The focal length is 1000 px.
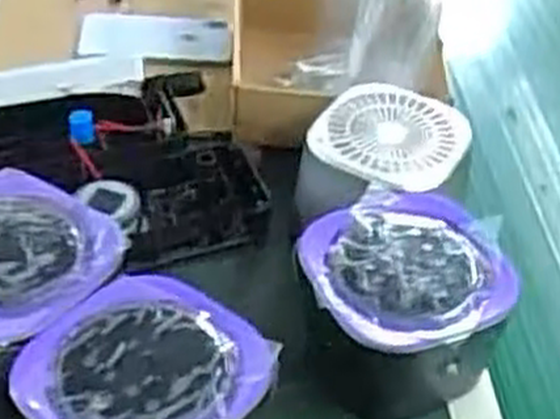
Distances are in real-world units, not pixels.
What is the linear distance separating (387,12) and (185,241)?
284 millimetres

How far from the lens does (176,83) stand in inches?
37.71

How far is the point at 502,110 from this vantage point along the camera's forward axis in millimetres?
1071

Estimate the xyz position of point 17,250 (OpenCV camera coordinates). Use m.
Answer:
(-0.179, 0.029, 0.699)

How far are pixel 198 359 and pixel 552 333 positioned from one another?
516 mm

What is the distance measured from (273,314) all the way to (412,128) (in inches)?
7.62

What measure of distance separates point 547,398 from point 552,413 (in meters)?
0.019

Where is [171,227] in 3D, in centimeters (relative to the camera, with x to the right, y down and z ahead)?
(-9.3, 1.5, 86.5)

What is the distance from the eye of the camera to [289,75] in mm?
1012

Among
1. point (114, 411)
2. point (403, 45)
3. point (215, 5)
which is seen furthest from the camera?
point (215, 5)

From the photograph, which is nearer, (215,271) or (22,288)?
(22,288)

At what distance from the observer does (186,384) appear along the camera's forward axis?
0.627 metres

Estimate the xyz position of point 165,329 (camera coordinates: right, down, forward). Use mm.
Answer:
(-75, 79, 663)

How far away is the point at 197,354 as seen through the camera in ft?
2.119

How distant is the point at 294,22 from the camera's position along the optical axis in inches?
44.43

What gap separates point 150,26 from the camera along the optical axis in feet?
3.587

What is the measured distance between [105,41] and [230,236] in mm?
344

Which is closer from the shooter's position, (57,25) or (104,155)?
(104,155)

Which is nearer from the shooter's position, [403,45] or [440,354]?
[440,354]

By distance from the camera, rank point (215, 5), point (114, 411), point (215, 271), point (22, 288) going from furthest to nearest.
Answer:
point (215, 5) → point (215, 271) → point (22, 288) → point (114, 411)

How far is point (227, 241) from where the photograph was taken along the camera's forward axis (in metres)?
0.862

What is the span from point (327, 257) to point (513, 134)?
39.8cm

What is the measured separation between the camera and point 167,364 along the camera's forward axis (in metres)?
0.638
